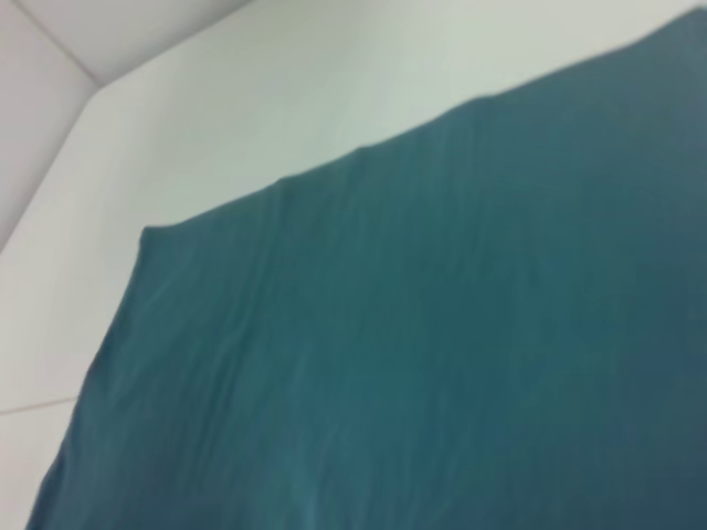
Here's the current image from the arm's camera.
Is pixel (x=636, y=306) farther from the camera than pixel (x=512, y=120)? Yes or no?
no
Tell me if pixel (x=40, y=297) is farther away than pixel (x=275, y=295). Yes or no?
yes
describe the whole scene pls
A dark teal piece of fabric with light wrinkles lies on a pale, whitish surface and fills most of the view. Thin seam-like lines show in the pale area at the left. The image is a bit blurry and nothing else is clearly visible.
Tell me which of the plain teal cloth at (x=442, y=352) and pixel (x=19, y=335) sits nearer to the lens.
the plain teal cloth at (x=442, y=352)
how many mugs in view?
None.
How far is pixel (x=512, y=120) to the plain teal cloth at (x=442, y=352)?
18.4 cm
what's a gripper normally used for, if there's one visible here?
No gripper visible here.
